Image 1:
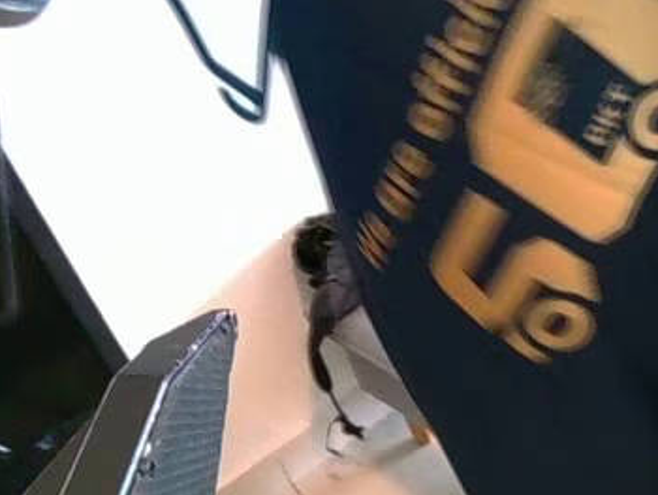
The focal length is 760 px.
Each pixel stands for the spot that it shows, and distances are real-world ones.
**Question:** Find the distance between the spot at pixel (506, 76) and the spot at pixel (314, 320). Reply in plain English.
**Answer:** Roughly 849 mm in a straight line.

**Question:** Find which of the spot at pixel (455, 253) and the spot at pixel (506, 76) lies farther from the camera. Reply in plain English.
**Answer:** The spot at pixel (455, 253) sits farther back.

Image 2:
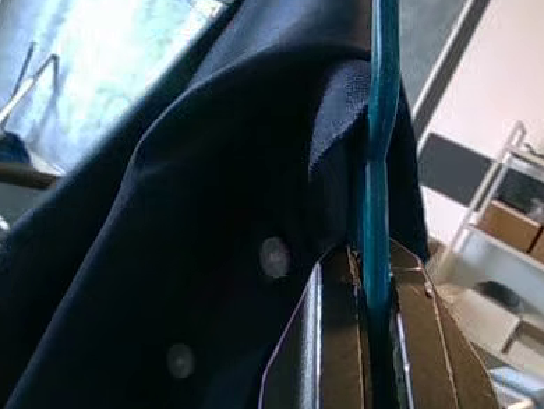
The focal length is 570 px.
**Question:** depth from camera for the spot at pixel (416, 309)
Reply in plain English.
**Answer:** Somewhere near 79 mm.

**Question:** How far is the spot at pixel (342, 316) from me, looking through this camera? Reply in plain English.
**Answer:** It's 77 mm away.

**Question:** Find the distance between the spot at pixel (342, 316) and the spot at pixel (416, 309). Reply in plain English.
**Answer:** I'd say 11 mm.

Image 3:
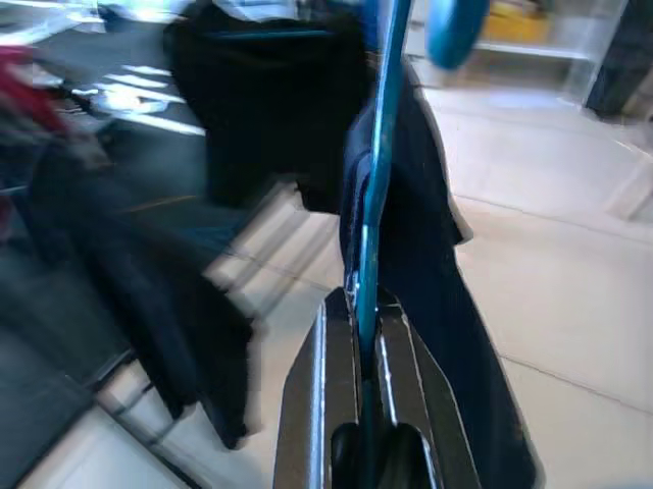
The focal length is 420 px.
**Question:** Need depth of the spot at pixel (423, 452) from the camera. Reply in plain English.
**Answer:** 64 mm.

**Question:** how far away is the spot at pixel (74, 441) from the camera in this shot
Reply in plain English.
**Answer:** Somewhere near 951 mm.

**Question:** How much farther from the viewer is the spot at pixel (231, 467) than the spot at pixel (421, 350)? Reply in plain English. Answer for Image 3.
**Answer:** Looks like 784 mm.

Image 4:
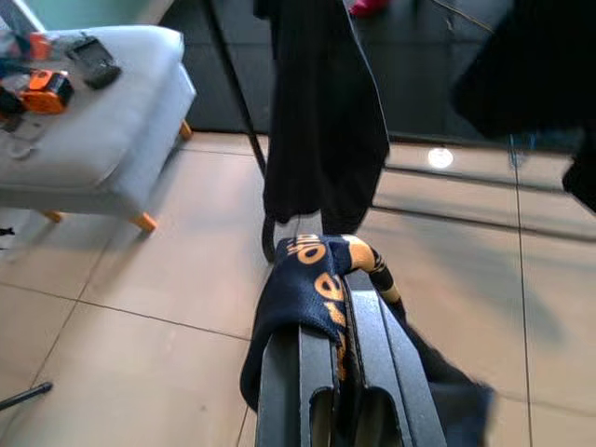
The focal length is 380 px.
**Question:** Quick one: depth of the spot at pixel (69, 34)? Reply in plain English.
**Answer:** Maybe 965 mm.

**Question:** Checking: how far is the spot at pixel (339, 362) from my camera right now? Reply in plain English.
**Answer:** The depth is 72 mm.

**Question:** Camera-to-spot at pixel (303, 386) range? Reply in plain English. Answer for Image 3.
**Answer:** I'd say 72 mm.

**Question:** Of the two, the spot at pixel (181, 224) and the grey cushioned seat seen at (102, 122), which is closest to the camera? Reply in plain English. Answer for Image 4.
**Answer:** The grey cushioned seat seen at (102, 122) is nearer the lens.

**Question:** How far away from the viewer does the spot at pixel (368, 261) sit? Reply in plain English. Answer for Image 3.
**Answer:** Close to 91 mm.

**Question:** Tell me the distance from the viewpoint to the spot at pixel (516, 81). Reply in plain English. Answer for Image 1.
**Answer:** It's about 251 mm away.

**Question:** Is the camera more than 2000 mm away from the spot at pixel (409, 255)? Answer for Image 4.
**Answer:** no

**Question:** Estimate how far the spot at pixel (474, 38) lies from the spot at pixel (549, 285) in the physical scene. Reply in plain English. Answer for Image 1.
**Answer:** Estimated: 91 mm.

